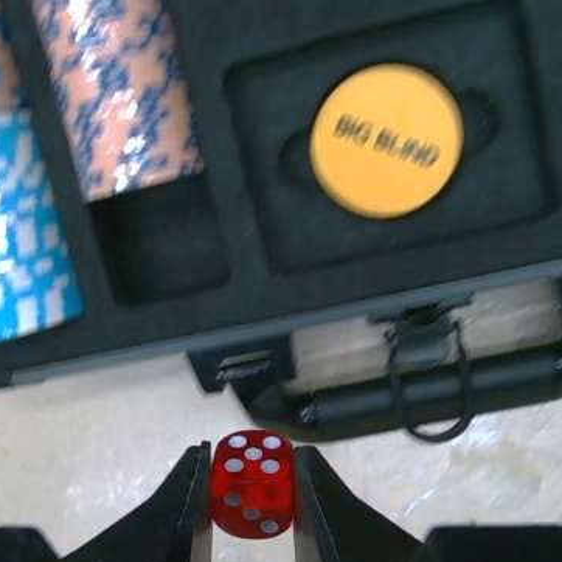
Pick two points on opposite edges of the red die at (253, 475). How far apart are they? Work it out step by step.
Physical size ~ 2.2 cm
Edge pixels: (253, 430), (253, 539)
Size in pixels = 539 - 430 = 109 px
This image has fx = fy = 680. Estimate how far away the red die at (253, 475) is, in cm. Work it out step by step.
Depth = focal length * physical size / size in pixels = 680 * 2.2 / 109 = 13.7 cm
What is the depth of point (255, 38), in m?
0.203
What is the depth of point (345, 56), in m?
0.213
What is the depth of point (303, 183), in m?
0.226
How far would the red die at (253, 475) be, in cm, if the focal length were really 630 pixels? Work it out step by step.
Depth = focal length * physical size / size in pixels = 630 * 2.2 / 109 = 12.7 cm
